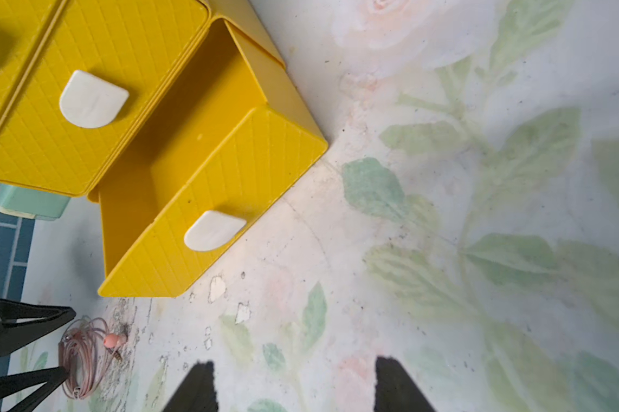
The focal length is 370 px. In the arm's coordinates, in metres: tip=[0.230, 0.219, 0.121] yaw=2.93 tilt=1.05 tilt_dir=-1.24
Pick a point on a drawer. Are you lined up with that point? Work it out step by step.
Drawer: pixel (129, 23)
Where the gripper would land if lowered vertically: (444, 351)
Error right in the picture: about -0.116 m
Error up in the picture: about 0.166 m
Picture right, in the arm's axes = (cos(yaw), sin(yaw)) = (cos(2.93), sin(2.93)) = (-0.978, 0.210)
Picture up, in the arm's axes = (-sin(yaw), cos(yaw)) = (-0.210, -0.978)
Move = error right * picture right + error up * picture up = -0.116 * (-0.978, 0.210) + 0.166 * (-0.210, -0.978) = (0.079, -0.187) m
Goal = tip + move = (0.230, 0.219) + (0.079, -0.187) = (0.309, 0.032) m
Distance to move = sqrt(0.079^2 + (-0.187)^2) = 0.203 m
Lined up (within 0.02 m)? 0.203 >= 0.02, so no
